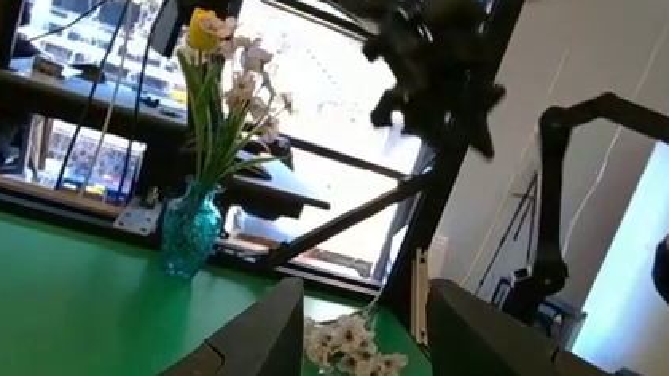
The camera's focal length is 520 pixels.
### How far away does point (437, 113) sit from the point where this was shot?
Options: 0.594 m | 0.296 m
0.594 m

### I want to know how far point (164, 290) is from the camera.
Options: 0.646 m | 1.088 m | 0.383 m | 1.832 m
0.646 m

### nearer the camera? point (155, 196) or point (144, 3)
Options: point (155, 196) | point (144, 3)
point (155, 196)

